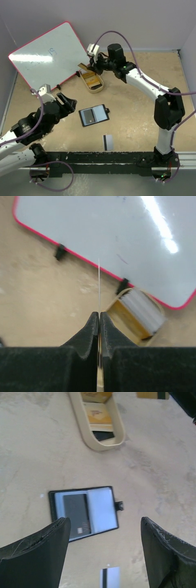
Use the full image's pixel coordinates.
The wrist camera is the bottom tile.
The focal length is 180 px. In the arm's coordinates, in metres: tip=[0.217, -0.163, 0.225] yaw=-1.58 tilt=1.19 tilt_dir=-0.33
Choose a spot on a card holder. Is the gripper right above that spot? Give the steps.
Card holder: at (101, 510)
Spot straight below the gripper: (33, 528)
Gap right in the picture ≈ 0.137 m
Gap up in the picture ≈ 0.043 m
Picture right, in the arm's axes = (cos(yaw), sin(yaw)) = (cos(-1.58), sin(-1.58)) = (-0.009, -1.000)
Picture up, in the arm's axes = (-sin(yaw), cos(yaw)) = (1.000, -0.009)
Move = gap right · picture right + gap up · picture up = 0.137 · (-0.009, -1.000) + 0.043 · (1.000, -0.009) = (0.042, -0.137) m
Goal = tip + move = (0.217, -0.163) + (0.042, -0.137) = (0.259, -0.300) m
Length of the move = √(0.042² + (-0.137)²) = 0.143 m
Lined up (within 0.02 m)? 0.143 ≥ 0.02, so no
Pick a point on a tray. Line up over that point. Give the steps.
Tray: at (101, 447)
Spot straight below the gripper: (33, 528)
Gap right in the picture ≈ 0.116 m
Gap up in the picture ≈ 0.181 m
Picture right, in the arm's axes = (cos(yaw), sin(yaw)) = (cos(-1.58), sin(-1.58)) = (-0.009, -1.000)
Picture up, in the arm's axes = (-sin(yaw), cos(yaw)) = (1.000, -0.009)
Move = gap right · picture right + gap up · picture up = 0.116 · (-0.009, -1.000) + 0.181 · (1.000, -0.009) = (0.180, -0.118) m
Goal = tip + move = (0.217, -0.163) + (0.180, -0.118) = (0.397, -0.281) m
Length of the move = √(0.180² + (-0.118)²) = 0.215 m
Lined up to begin with (within 0.02 m)? 0.215 ≥ 0.02, so no
